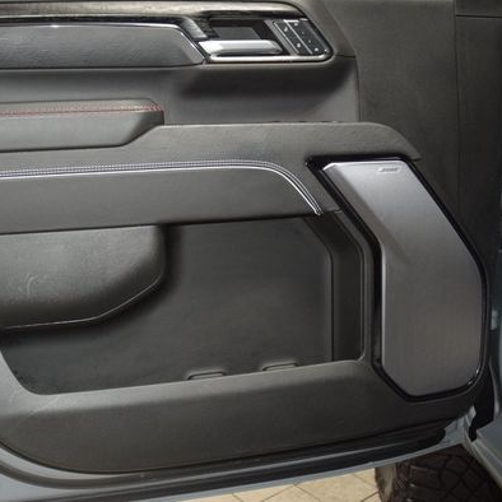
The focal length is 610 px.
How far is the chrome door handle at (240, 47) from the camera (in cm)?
102.5
